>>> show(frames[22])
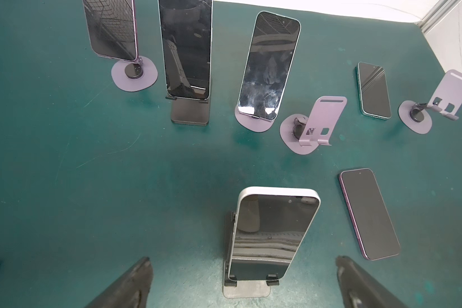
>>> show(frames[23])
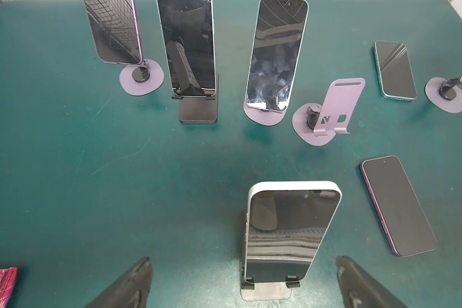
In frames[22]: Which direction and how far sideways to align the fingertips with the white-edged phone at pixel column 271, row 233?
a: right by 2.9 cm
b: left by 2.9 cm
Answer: a
